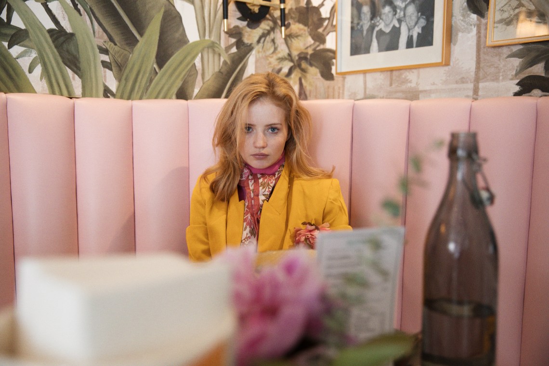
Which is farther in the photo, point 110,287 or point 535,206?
point 535,206

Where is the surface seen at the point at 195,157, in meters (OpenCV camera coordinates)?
(-0.25, -0.08, 1.32)

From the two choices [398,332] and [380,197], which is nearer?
[398,332]

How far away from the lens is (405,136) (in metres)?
1.20

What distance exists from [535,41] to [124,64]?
1228 mm

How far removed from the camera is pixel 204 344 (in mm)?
280

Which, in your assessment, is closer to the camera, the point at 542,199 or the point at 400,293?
the point at 542,199

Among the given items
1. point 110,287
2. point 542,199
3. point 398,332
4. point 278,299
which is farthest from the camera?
point 542,199

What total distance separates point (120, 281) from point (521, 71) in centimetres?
126

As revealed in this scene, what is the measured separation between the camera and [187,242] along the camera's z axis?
1.29 meters

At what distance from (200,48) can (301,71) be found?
40 centimetres

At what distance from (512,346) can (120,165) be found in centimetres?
117

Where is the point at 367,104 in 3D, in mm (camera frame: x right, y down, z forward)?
(275, -232, 1243)

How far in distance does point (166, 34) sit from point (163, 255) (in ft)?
4.22

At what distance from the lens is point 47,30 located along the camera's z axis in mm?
1272

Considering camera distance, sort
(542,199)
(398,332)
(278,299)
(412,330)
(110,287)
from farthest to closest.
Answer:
1. (412,330)
2. (542,199)
3. (398,332)
4. (278,299)
5. (110,287)

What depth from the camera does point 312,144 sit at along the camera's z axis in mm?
1304

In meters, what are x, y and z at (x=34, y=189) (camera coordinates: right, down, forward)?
(-0.65, 0.02, 1.15)

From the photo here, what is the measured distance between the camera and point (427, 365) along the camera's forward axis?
0.48m

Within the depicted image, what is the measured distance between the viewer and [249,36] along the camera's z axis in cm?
161

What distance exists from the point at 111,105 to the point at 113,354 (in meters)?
1.10

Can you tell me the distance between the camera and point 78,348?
0.25 metres

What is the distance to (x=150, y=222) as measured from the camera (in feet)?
4.24
